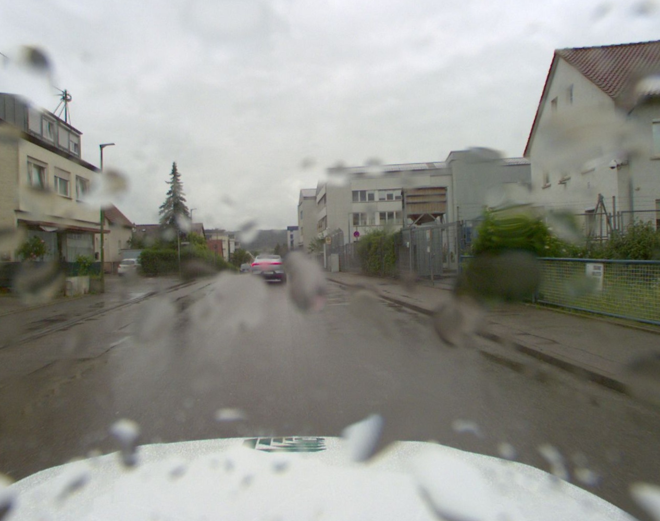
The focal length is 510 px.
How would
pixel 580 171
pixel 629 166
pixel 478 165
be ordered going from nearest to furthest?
pixel 629 166 < pixel 580 171 < pixel 478 165

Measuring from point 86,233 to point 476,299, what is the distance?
2300 centimetres

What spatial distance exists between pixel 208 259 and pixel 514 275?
45.7m

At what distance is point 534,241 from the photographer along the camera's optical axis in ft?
43.3

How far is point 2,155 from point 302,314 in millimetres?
15917

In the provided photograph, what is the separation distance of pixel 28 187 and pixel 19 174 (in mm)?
945

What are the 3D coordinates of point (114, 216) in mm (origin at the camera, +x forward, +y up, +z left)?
(50709, 4593, 22797)

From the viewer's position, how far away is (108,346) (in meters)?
8.37

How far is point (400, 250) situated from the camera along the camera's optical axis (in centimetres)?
2351

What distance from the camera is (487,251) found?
13.9m

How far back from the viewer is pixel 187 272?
4643 centimetres

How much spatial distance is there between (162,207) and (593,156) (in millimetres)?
37649

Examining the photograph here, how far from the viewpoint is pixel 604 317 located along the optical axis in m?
9.55

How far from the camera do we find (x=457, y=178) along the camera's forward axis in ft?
234

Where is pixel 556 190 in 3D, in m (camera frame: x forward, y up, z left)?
(28.37, 3.74, -11.86)

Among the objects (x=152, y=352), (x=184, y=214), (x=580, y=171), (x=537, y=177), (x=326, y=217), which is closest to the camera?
(x=152, y=352)

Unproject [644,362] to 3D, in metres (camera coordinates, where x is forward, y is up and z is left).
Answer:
(6.51, -1.19, -3.69)

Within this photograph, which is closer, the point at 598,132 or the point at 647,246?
the point at 647,246

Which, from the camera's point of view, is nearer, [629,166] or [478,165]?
[629,166]

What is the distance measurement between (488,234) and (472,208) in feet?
196

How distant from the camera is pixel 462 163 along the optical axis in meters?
71.2

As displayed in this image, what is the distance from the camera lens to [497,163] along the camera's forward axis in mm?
70769
